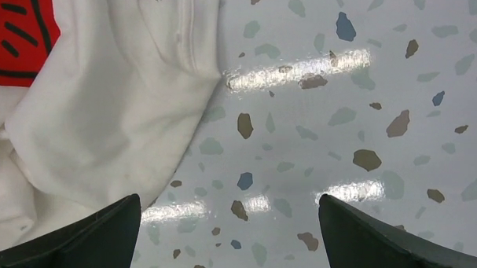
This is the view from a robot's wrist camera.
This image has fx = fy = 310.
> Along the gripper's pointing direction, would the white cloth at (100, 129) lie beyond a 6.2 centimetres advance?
Yes
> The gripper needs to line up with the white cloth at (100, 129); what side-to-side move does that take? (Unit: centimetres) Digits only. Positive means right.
-10.4
